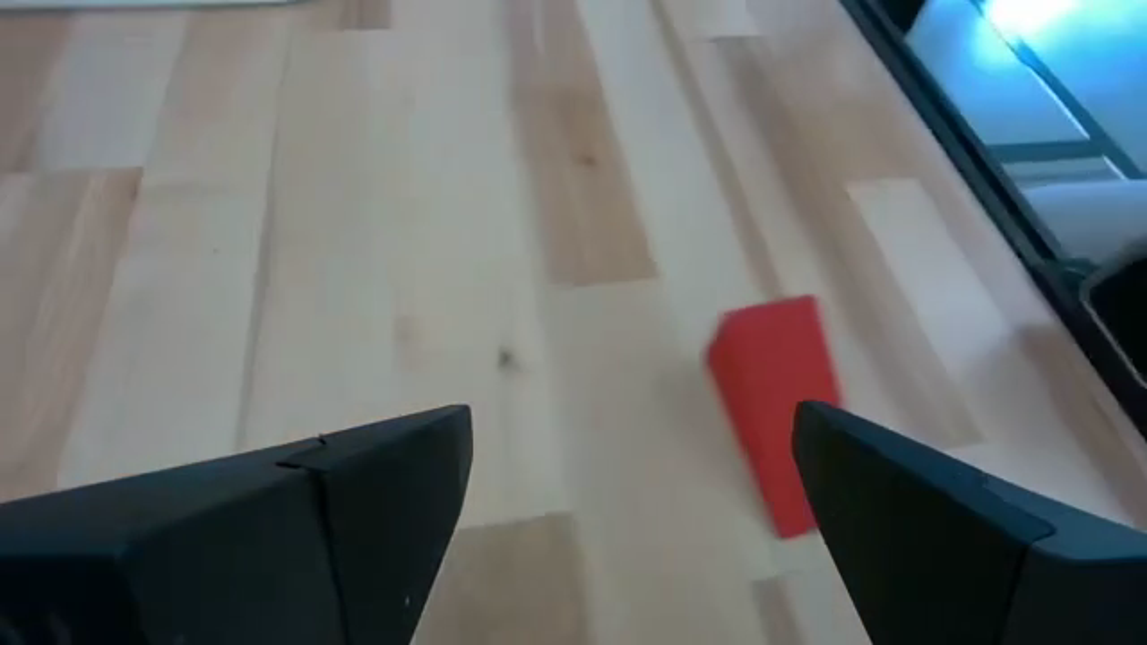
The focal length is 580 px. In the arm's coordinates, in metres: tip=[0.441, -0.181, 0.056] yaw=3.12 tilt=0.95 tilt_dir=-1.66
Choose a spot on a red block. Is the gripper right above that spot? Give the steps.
Red block: at (771, 364)
Going straight down, the gripper lands at: (593, 526)
Error right in the image ≈ 0.054 m
Error up in the image ≈ 0.046 m
Image right, in the arm's axes = (cos(yaw), sin(yaw)) = (cos(3.12), sin(3.12)) = (-1.000, 0.022)
Image up, in the arm's axes = (-sin(yaw), cos(yaw)) = (-0.022, -1.000)
Move = error right × image right + error up × image up = 0.054 × (-1.000, 0.022) + 0.046 × (-0.022, -1.000) = (-0.055, -0.045) m
New position = tip + move = (0.441, -0.181) + (-0.055, -0.045) = (0.386, -0.226) m
Length of the move = √((-0.055)² + (-0.045)²) = 0.071 m
Lined up (within 0.02 m)? 0.071 ≥ 0.02, so no
